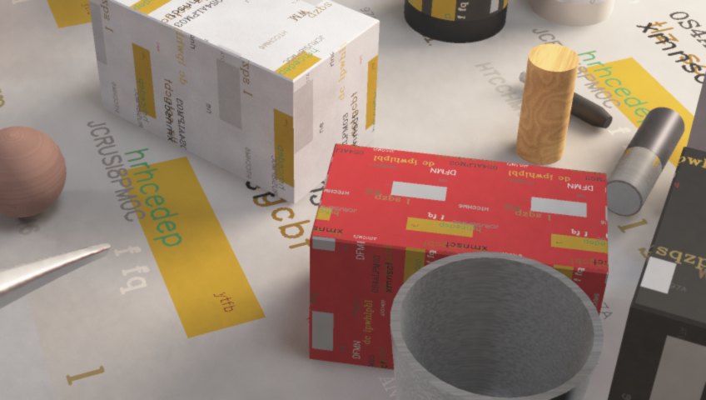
### which of pixel x=325, y=293 and the battery at pixel x=643, y=161 does the camera see from farther away
Return JSON.
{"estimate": "battery at pixel x=643, y=161"}

### How far off is the cylinder at pixel x=546, y=103 from whoever took this picture? (in m) Return JSON.
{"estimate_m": 0.590}

### Compute the depth of the box at pixel x=243, y=81 in camera coordinates. (in m) Return JSON.
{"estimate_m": 0.559}

### which is deeper pixel x=331, y=322 or pixel x=623, y=252
Return JSON.
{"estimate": "pixel x=623, y=252"}

### What's the camera depth reading for pixel x=232, y=214? (in m) Return JSON.
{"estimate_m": 0.578}

### what is distance of the ball at pixel x=29, y=172 to the camera
(in m) Return JSON.
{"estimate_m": 0.546}

